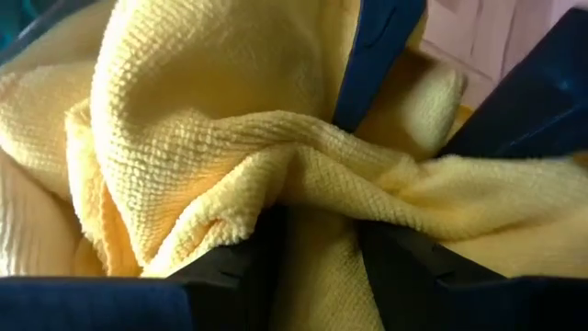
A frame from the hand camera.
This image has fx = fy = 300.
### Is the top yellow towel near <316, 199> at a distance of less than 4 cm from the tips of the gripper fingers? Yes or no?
yes

